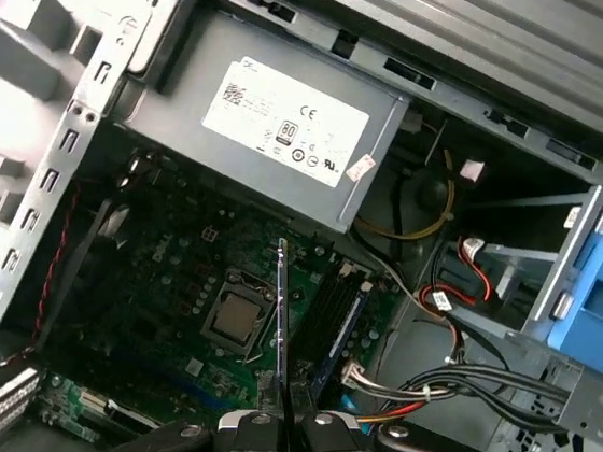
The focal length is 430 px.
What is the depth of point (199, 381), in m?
0.368
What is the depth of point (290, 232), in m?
0.367
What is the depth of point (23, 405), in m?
0.345
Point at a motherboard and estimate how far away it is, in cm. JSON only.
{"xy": [176, 342], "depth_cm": 36.7}
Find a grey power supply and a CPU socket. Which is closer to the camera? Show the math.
Grey power supply: at (254, 104), depth ≈ 22.4 cm
CPU socket: at (238, 318), depth ≈ 36.1 cm
Depths: 22.4 < 36.1
Closer: grey power supply
